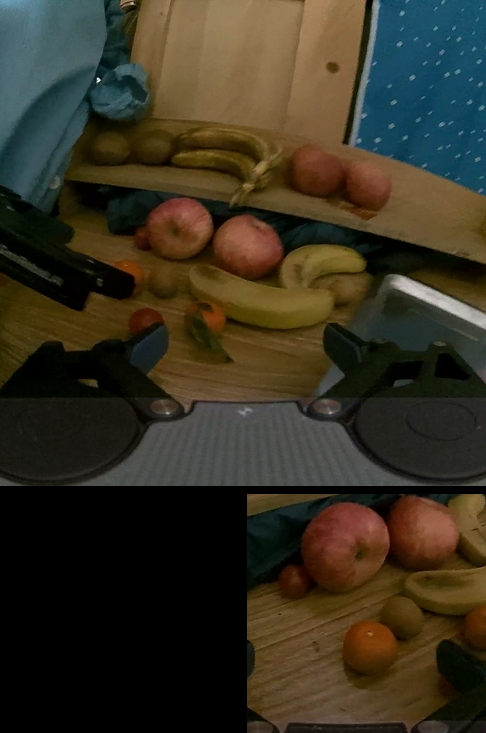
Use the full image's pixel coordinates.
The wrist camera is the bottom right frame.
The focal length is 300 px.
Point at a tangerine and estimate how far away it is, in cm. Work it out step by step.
Position in the image: (370, 647)
Endpoints: (342, 645), (398, 651)
Apparent size = √((398 - 342)² + (651 - 645)²) = 56 px
Physical size ≈ 3.3 cm
Depth = focal length · physical size / apparent size = 300 · 3.3 / 56 = 17.7 cm
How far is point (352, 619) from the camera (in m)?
0.212
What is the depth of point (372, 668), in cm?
16.9
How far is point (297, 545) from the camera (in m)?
0.233
